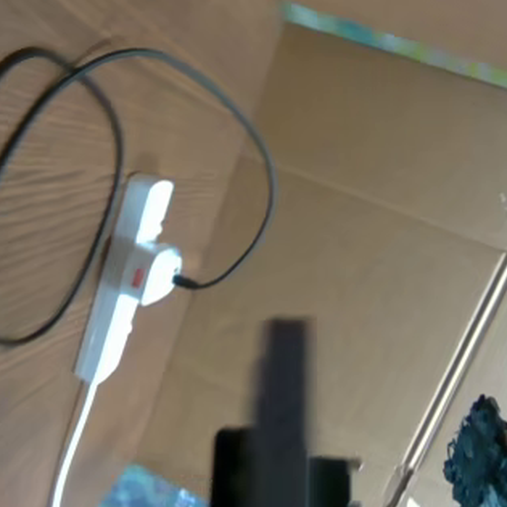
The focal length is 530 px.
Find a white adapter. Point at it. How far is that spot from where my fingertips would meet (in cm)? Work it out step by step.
Where the fingertips would meet: at (210, 435), depth ≈ 9.5 cm
White adapter: at (144, 263), depth ≈ 45.0 cm
Forward = object depth - fingertip depth = 45.0 - 9.5 = 35.5 cm
Right of the fingertips ≈ -6.0 cm
Down from the fingertips ≈ -2.3 cm
Distance = sqrt(forward^2 + right^2 + down^2) = sqrt(35.5^2 + (-6.0)^2 + (-2.3)^2) = 36.1 cm
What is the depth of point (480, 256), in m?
0.76
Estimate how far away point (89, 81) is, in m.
0.33
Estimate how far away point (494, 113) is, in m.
0.73
